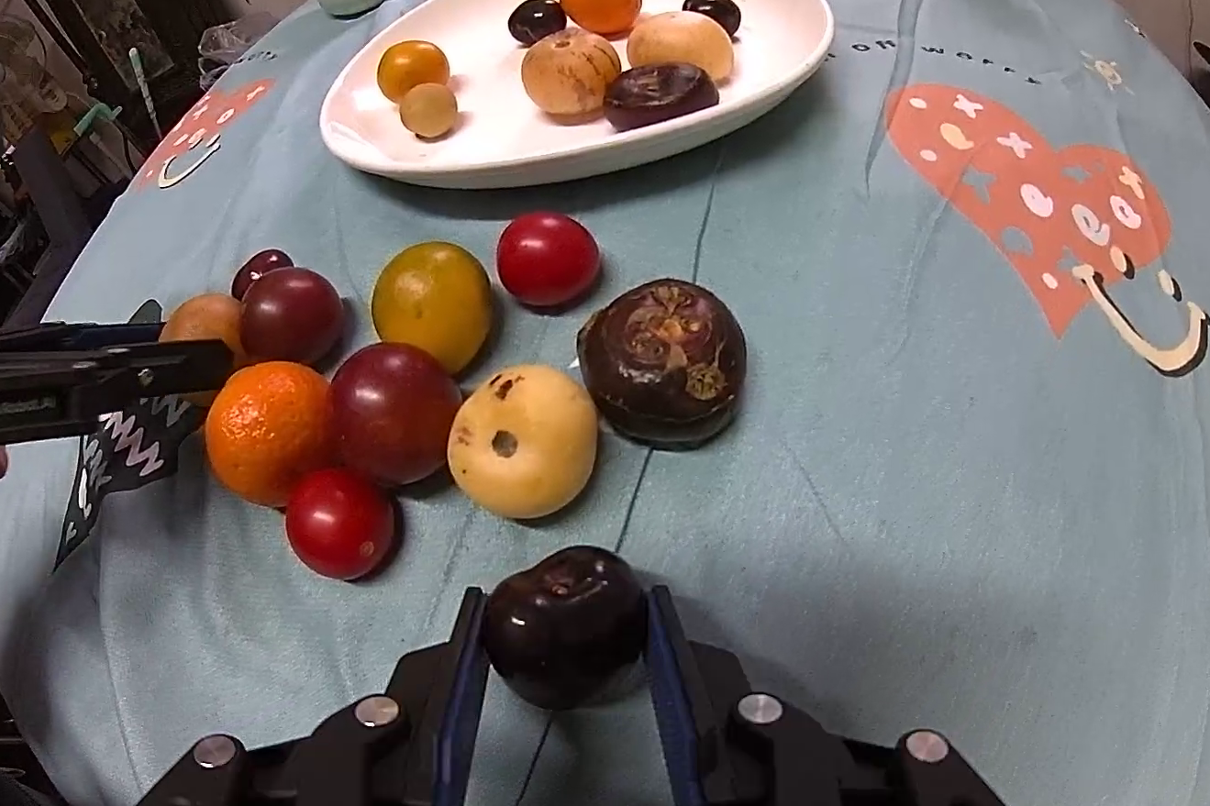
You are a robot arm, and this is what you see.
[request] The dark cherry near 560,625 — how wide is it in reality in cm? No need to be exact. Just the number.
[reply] 3
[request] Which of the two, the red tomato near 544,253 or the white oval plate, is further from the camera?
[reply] white oval plate
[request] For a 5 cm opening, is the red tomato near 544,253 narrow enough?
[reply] Yep.
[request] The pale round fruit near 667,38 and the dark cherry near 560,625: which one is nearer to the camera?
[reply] dark cherry
